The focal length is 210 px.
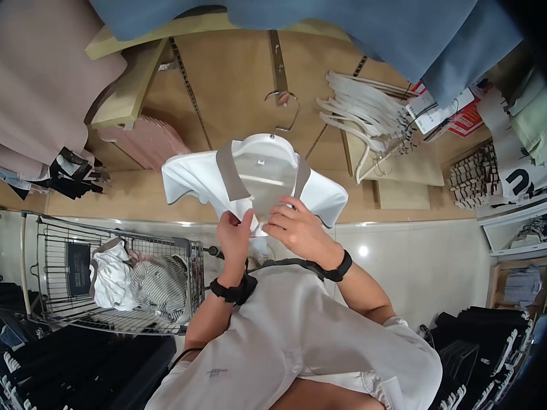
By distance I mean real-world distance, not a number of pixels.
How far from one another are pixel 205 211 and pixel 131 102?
1.164 metres

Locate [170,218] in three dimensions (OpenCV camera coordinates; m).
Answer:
(-0.736, 0.097, 1.378)

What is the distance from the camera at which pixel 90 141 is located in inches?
35.18

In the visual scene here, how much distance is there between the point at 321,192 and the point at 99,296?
1057 millimetres

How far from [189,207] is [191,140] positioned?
0.459 meters

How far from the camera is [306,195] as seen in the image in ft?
1.407

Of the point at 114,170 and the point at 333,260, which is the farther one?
the point at 114,170

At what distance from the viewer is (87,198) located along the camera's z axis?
1.243 metres

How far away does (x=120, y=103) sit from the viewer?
0.979 feet

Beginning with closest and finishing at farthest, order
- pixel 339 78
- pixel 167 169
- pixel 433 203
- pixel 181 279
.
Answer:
pixel 167 169, pixel 339 78, pixel 181 279, pixel 433 203

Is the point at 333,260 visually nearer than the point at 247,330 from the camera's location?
No

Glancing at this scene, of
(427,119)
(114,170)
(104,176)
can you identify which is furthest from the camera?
(114,170)

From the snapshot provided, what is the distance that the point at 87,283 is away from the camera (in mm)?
662

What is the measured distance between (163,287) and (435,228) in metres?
2.202

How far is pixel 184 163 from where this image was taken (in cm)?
40.3

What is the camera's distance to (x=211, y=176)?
0.413 m

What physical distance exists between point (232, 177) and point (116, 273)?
0.790 meters

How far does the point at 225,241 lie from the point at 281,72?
1.055 feet

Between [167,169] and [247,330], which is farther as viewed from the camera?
[167,169]

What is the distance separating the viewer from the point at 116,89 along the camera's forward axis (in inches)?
11.99

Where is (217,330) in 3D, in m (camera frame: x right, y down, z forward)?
(-0.106, 0.251, 0.354)

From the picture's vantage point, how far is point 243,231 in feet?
1.383

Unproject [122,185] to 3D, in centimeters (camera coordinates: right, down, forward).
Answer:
(-111.4, -15.3, 126.6)
